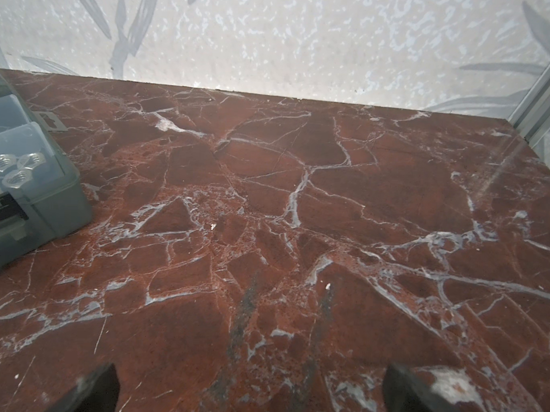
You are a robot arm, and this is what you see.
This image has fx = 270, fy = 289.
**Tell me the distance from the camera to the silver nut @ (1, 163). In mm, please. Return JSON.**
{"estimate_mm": 211}

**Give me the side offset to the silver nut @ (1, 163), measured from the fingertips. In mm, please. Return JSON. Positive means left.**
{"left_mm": 189}

